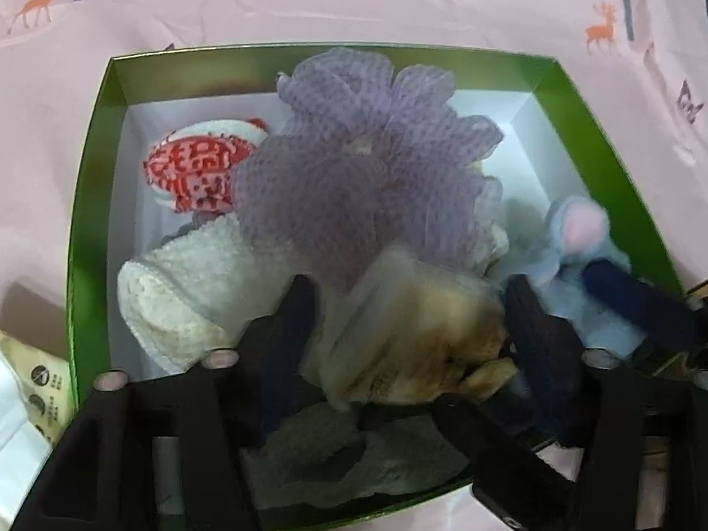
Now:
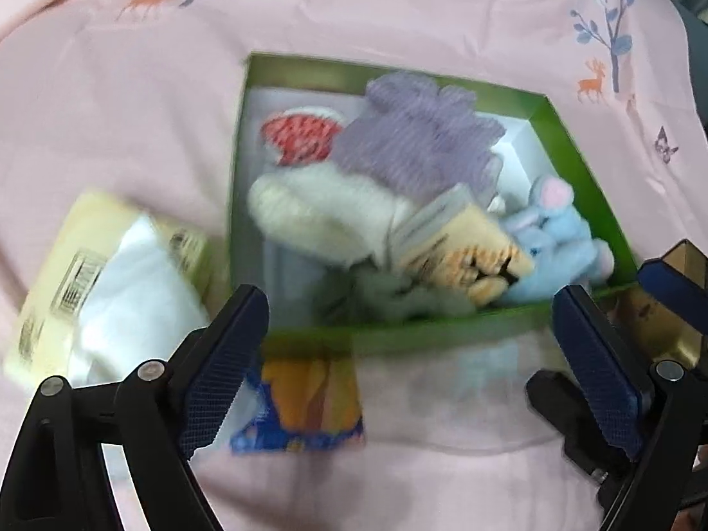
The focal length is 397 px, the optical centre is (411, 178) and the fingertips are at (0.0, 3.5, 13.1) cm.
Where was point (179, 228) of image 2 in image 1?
[39, 357]
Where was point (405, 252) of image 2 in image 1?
[337, 373]
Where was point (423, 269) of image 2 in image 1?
[373, 391]
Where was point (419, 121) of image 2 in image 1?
[361, 137]
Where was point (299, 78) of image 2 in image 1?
[197, 79]
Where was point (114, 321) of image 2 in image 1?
[1, 490]
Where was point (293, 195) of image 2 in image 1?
[174, 285]
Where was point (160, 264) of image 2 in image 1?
[21, 420]
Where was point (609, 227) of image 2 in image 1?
[652, 253]
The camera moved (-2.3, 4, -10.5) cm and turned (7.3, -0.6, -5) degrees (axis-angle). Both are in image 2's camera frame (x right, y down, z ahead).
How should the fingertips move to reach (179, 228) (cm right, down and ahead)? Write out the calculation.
Same point in image 1: (39, 357)
Lens distortion: too large to triangulate
Depth by eye ≈ 18.7 cm
Right of the camera ≈ -12.5 cm
Down from the camera ≈ 2.7 cm
Offset = (right, down, depth) - fingertips = (-12.5, 2.7, 18.7) - (0.0, 3.5, 13.1) = (-12.5, -0.8, 5.6) cm
Between the fingers? no
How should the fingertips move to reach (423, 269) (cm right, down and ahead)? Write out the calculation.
Same point in image 1: (373, 391)
Lens distortion: too large to triangulate
Depth by eye ≈ 21.0 cm
Right of the camera = (x - centre x) * depth / focal length = (423 - 411) * 21.0 / 397 = 0.6 cm
Down from the camera = (y - centre y) * depth / focal length = (269 - 178) * 21.0 / 397 = 4.8 cm
Offset = (right, down, depth) - fingertips = (0.6, 4.8, 21.0) - (0.0, 3.5, 13.1) = (0.6, 1.3, 7.9) cm
Between the fingers? no
